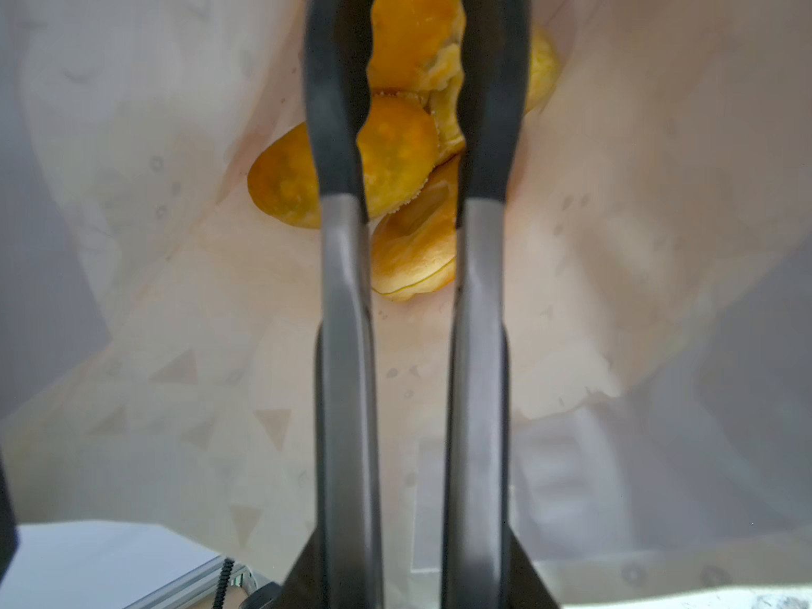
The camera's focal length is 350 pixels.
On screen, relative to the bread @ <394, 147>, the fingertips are lower.
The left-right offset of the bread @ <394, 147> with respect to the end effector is 4 mm to the left.
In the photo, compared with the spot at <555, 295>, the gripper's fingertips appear lower.
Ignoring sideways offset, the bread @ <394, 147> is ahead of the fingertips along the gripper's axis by 122 mm.
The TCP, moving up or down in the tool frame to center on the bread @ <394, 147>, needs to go 74 mm up.
